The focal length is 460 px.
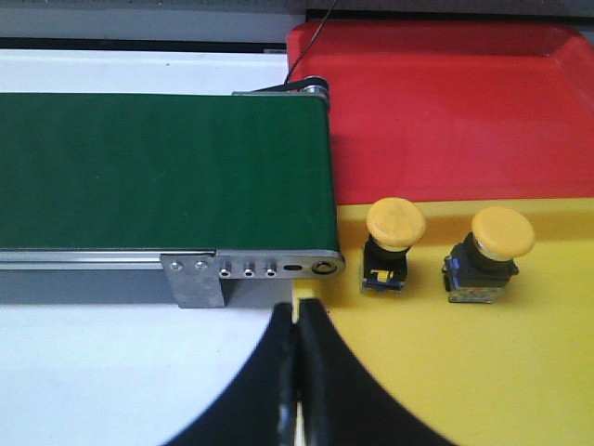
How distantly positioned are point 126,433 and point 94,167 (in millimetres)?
173

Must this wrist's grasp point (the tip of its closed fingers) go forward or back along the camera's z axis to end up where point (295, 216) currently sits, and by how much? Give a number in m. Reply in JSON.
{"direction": "forward", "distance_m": 0.181}

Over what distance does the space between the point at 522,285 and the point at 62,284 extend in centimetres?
34.4

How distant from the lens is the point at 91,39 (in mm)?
522

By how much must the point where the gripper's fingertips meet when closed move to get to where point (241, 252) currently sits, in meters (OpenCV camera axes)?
(-0.035, -0.007, 0.164)

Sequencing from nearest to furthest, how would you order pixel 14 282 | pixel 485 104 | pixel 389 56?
pixel 14 282 → pixel 485 104 → pixel 389 56

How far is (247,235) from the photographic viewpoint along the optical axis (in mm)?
287

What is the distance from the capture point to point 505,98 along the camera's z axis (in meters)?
0.482

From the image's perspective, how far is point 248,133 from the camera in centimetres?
34.4

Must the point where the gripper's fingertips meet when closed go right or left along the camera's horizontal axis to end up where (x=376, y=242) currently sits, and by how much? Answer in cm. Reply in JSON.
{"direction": "right", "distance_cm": 4.9}

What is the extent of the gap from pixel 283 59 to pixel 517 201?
0.298 m

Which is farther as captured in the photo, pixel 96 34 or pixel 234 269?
pixel 96 34

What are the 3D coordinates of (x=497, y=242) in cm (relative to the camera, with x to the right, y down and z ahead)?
(12.3, 1.8, 28.0)

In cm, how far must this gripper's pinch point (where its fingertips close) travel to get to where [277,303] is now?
22.4

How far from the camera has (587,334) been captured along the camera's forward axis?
12.72 inches

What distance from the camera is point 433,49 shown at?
1.685 feet

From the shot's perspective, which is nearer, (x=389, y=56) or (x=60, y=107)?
(x=60, y=107)

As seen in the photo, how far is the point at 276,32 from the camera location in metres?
0.515

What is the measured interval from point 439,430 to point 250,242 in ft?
0.538

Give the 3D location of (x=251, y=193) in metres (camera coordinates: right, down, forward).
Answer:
(-0.029, -0.012, 0.309)

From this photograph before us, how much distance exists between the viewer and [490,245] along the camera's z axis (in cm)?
28.0

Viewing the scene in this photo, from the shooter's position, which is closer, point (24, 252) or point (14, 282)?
point (24, 252)

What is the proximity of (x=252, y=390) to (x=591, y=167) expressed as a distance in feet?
1.483

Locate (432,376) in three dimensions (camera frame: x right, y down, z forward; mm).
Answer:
(91, 108, 303)

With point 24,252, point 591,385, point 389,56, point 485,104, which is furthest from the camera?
point 389,56

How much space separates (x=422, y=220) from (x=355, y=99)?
0.737 ft

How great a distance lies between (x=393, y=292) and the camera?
338 millimetres
